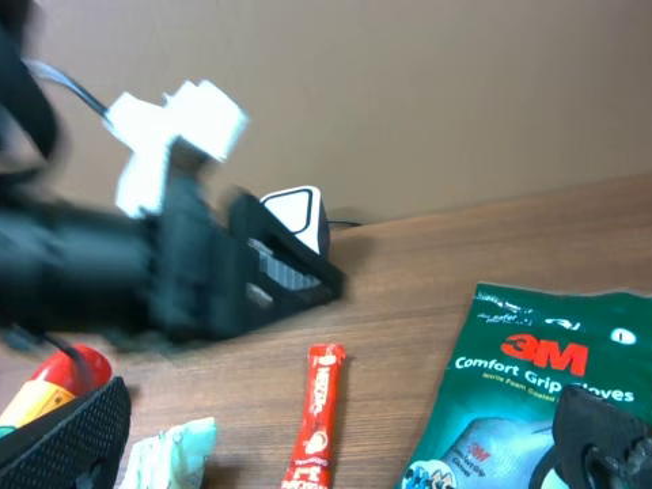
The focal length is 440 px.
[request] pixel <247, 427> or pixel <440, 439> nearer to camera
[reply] pixel <440, 439>
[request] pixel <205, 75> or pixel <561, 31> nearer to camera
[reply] pixel <561, 31>
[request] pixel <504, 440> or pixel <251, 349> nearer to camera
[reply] pixel <504, 440>
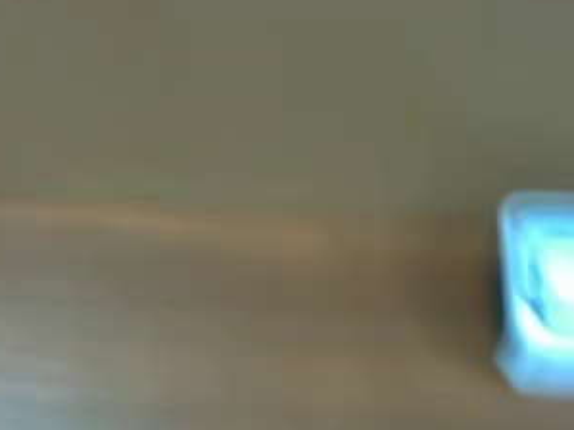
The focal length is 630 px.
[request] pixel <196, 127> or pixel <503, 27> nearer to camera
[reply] pixel <503, 27>
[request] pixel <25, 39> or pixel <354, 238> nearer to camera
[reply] pixel <25, 39>
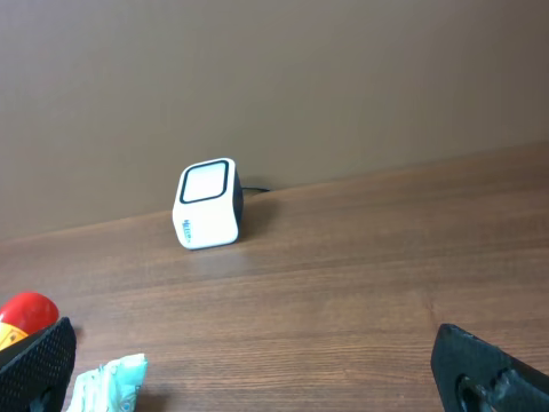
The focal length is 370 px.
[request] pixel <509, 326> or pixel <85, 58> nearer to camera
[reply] pixel <509, 326>
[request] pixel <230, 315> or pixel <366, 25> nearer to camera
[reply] pixel <230, 315>
